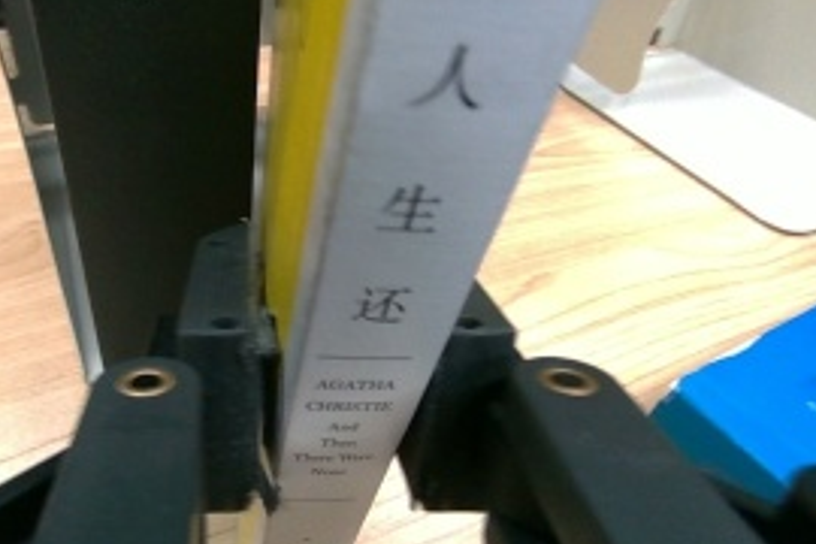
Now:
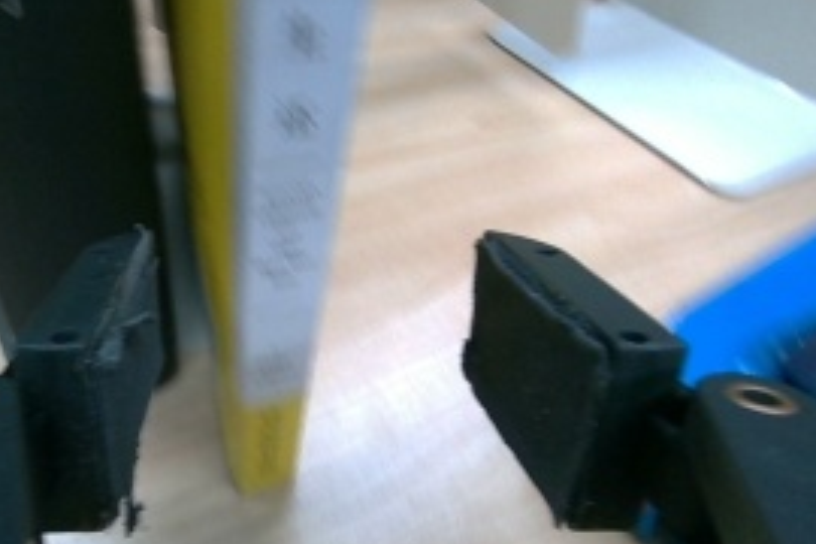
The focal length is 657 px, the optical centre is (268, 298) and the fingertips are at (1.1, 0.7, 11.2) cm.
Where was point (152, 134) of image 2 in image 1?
[254, 136]
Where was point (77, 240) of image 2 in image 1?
[179, 233]
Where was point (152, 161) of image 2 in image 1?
[252, 162]
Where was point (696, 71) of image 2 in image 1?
[749, 115]
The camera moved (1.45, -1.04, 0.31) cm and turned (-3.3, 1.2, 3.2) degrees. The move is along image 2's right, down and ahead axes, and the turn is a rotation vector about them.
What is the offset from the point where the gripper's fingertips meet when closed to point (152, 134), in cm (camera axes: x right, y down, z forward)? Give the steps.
Match in image 1: (254, 136)
Lens distortion: small
Corrected for the turn = (254, 136) rotated by (3.3, -1.2, -3.2) degrees = (230, 97)
Shift in x = 230 - 152 = 78 px
Pixels from centre = 230 - 268 = -38 px
Depth = (focal length · move right - pixels from centre · move ahead) / shift = (657 · 1.45 - (-38) · 0.31) / 78 = (952.65 - (-11.78)) / 78 = 964.43 / 78 = 12.4 cm
Right of the camera = (x - centre x) · depth / focal length = (152 - 268) · 12.4 / 657 = -2.2 cm
Down from the camera = (y - centre y) · depth / focal length = (134 - 298) · 12.4 / 657 = -3.1 cm
Offset = (right, down, depth) - fingertips = (-2.2, -3.1, 12.4) - (1.1, 0.7, 11.2) = (-3.3, -3.8, 1.2) cm
Is that point where the fingertips would close? no
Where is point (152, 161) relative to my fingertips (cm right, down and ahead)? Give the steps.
Match in image 1: (252, 162)
Lens distortion: small
Corrected for the turn = (252, 162) rotated by (3.3, -1.2, -3.2) degrees = (229, 123)
Shift in x = 229 - 152 = 77 px
Pixels from centre = 229 - 268 = -39 px
Depth = (focal length · move right - pixels from centre · move ahead) / shift = (657 · 1.45 - (-39) · 0.31) / 77 = (952.65 - (-12.09)) / 77 = 964.74 / 77 = 12.5 cm
Right of the camera = (x - centre x) · depth / focal length = (152 - 268) · 12.5 / 657 = -2.2 cm
Down from the camera = (y - centre y) · depth / focal length = (161 - 298) · 12.5 / 657 = -2.6 cm
Offset = (right, down, depth) - fingertips = (-2.2, -2.6, 12.5) - (1.1, 0.7, 11.2) = (-3.3, -3.3, 1.3) cm
Is that point where the fingertips would close? no
